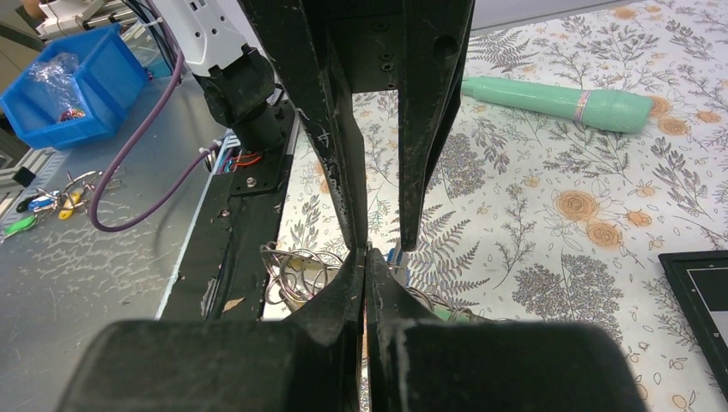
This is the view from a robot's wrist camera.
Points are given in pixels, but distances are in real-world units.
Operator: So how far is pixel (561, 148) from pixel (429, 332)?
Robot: I'd say 46.8 cm.
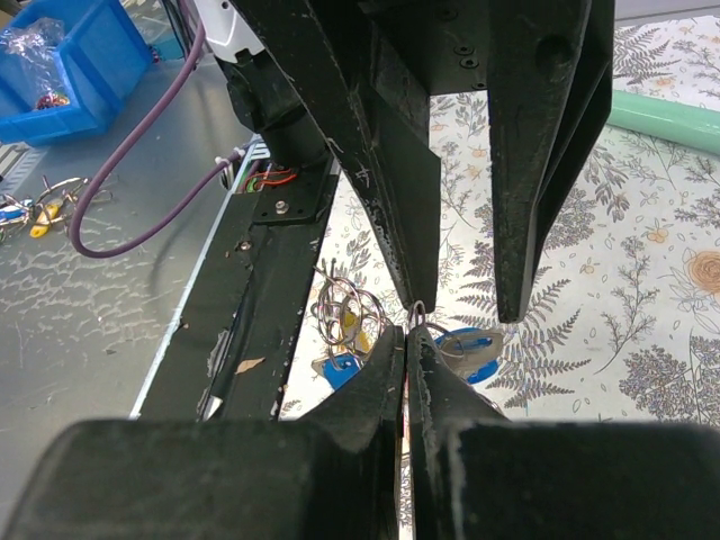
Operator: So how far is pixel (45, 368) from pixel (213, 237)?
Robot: I'd say 19.2 cm.
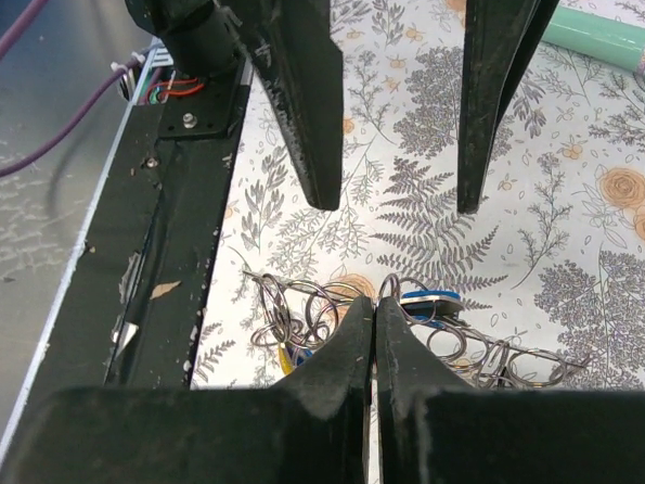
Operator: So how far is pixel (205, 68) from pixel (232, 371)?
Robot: I'd say 30.7 cm.
